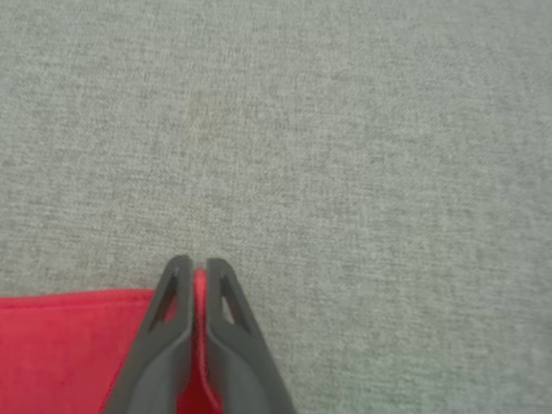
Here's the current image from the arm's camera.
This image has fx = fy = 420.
Prompt: Looking at this photo, what's the depth of the spot at x=224, y=374? [cm]
Response: 7.1 centimeters

Prompt: Find the depth of the spot at x=99, y=186. [cm]
Response: 11.3 centimeters

Prompt: closer to camera: the spot at x=389, y=327 or the spot at x=231, y=365?
Response: The spot at x=231, y=365

Prompt: depth check: the spot at x=541, y=278 vs the spot at x=113, y=245, which is farther
Response: The spot at x=541, y=278

